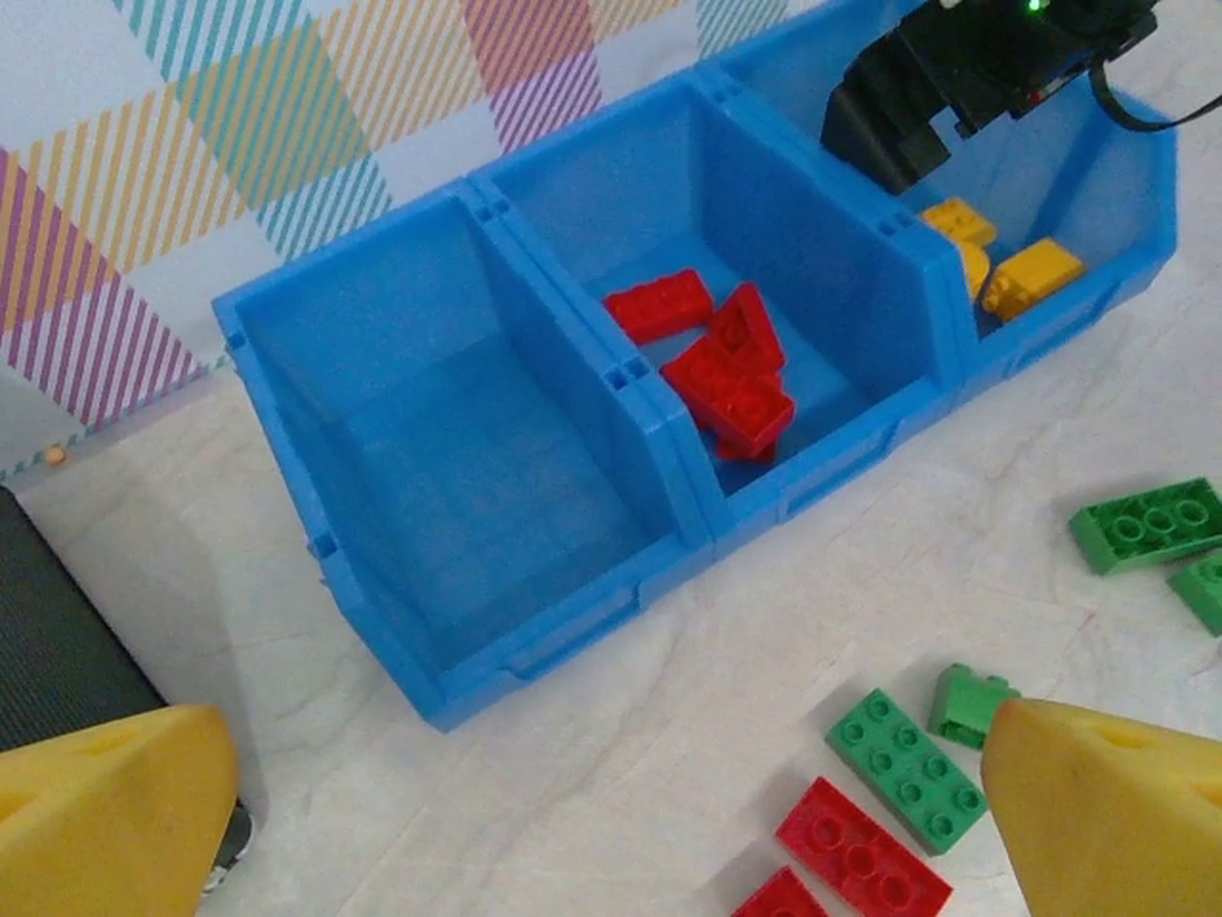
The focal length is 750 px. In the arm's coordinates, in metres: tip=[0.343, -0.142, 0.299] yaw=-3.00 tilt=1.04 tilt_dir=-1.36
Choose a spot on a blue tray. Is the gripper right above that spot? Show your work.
Blue tray: pixel (503, 482)
Spot straight below the gripper: (680, 893)
Gap right in the image ≈ -0.089 m
Gap up in the image ≈ 0.211 m
Image right, in the arm's axes = (cos(yaw), sin(yaw)) = (cos(-3.00), sin(-3.00)) = (-0.990, -0.141)
Image up, in the arm's axes = (-sin(yaw), cos(yaw)) = (0.141, -0.990)
Move = gap right × image right + gap up × image up = -0.089 × (-0.990, -0.141) + 0.211 × (0.141, -0.990) = (0.118, -0.196) m
Target = tip + move = (0.343, -0.142) + (0.118, -0.196) = (0.461, -0.338) m
Length of the move = √(0.118² + (-0.196)²) = 0.229 m
Lined up (within 0.02 m)? 0.229 ≥ 0.02, so no
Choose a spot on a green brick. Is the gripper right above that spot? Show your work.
Green brick: pixel (875, 740)
Spot straight below the gripper: (680, 893)
Gap right in the image ≈ 0.090 m
Gap up in the image ≈ 0.057 m
Image right, in the arm's axes = (cos(yaw), sin(yaw)) = (cos(-3.00), sin(-3.00)) = (-0.990, -0.141)
Image up, in the arm's axes = (-sin(yaw), cos(yaw)) = (0.141, -0.990)
Move = gap right × image right + gap up × image up = 0.090 × (-0.990, -0.141) + 0.057 × (0.141, -0.990) = (-0.081, -0.069) m
Target = tip + move = (0.343, -0.142) + (-0.081, -0.069) = (0.262, -0.211) m
Length of the move = √((-0.081)² + (-0.069)²) = 0.106 m
Lined up (within 0.02 m)? 0.106 ≥ 0.02, so no
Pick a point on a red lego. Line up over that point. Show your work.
Red lego: pixel (663, 306)
Spot straight below the gripper: (680, 893)
Gap right in the image ≈ 0.011 m, ignoring height (the point only appears left of the landing spot because of the viewpoint)
Gap up in the image ≈ 0.317 m
Image right, in the arm's axes = (cos(yaw), sin(yaw)) = (cos(-3.00), sin(-3.00)) = (-0.990, -0.141)
Image up, in the arm's axes = (-sin(yaw), cos(yaw)) = (0.141, -0.990)
Move = gap right × image right + gap up × image up = 0.011 × (-0.990, -0.141) + 0.317 × (0.141, -0.990) = (0.034, -0.315) m
Target = tip + move = (0.343, -0.142) + (0.034, -0.315) = (0.377, -0.457) m
Length of the move = √(0.034² + (-0.315)²) = 0.317 m
Lined up before the move (within 0.02 m)? 0.317 ≥ 0.02, so no
